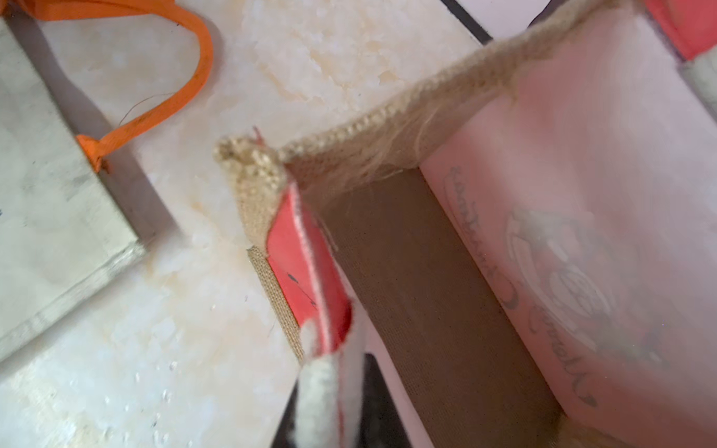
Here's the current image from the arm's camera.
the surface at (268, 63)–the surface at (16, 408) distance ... 317 mm.
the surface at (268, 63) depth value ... 329 mm.
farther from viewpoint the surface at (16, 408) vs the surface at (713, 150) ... The surface at (16, 408).
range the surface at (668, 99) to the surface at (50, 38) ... 450 mm.
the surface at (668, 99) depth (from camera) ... 146 mm.
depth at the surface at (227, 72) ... 319 mm.
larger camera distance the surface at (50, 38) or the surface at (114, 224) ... The surface at (50, 38).
